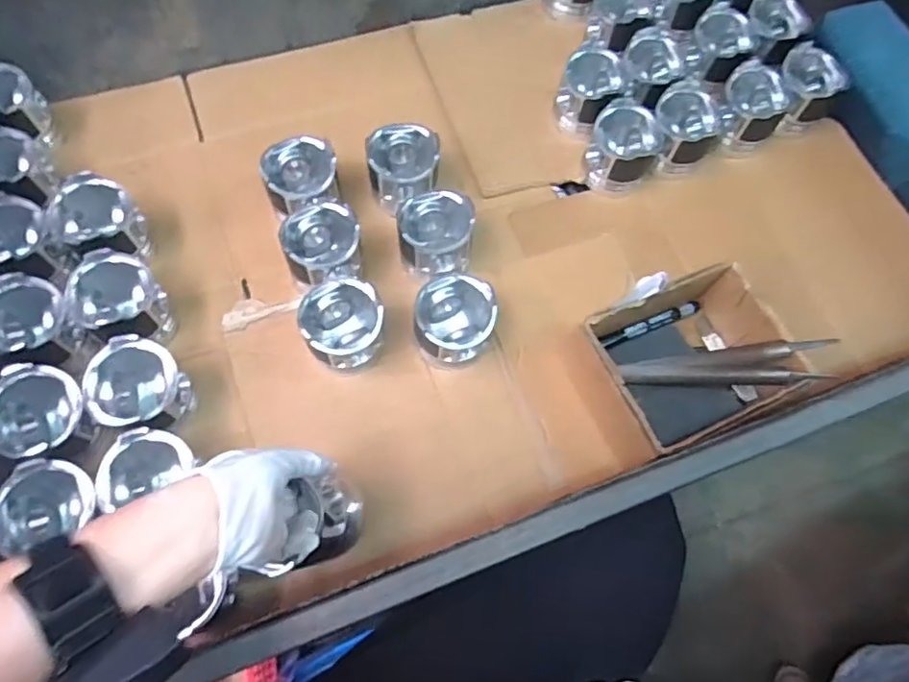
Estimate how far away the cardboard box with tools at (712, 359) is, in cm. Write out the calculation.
Endpoints: (652, 445), (836, 338)
Physical size ≈ 22.4 cm
Size in pixels = √((836 - 652)² + (445 - 338)²) = 213 px
Focal length ≈ 600 px
Distance from the camera = focal length × physical size / size in pixels = 600 × 22.4 / 213 = 63.1 cm
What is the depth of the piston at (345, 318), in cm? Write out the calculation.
Endpoints: (345, 277), (345, 371)
Physical size ≈ 10.0 cm
Size in pixels = 371 - 277 = 94 px
Distance from the camera = focal length × physical size / size in pixels = 600 × 10.0 / 94 = 63.8 cm
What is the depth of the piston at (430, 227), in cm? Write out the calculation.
Endpoints: (434, 190), (434, 275)
Physical size ≈ 9.7 cm
Size in pixels = 275 - 190 = 85 px
Distance from the camera = focal length × physical size / size in pixels = 600 × 9.7 / 85 = 68.5 cm
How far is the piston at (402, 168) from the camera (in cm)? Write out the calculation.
Endpoints: (393, 124), (393, 213)
Physical size ≈ 10.7 cm
Size in pixels = 213 - 124 = 89 px
Distance from the camera = focal length × physical size / size in pixels = 600 × 10.7 / 89 = 72.1 cm
